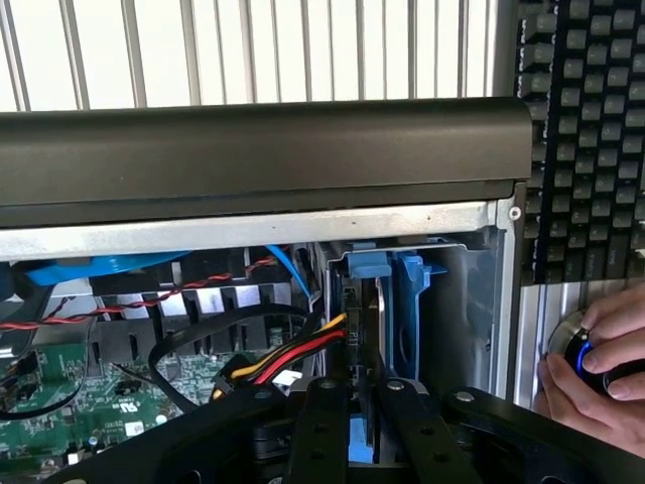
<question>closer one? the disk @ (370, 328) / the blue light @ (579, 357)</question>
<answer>The disk.</answer>
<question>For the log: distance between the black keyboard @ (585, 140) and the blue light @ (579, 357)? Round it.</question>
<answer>19 cm.</answer>
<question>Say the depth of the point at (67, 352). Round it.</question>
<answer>30 cm.</answer>
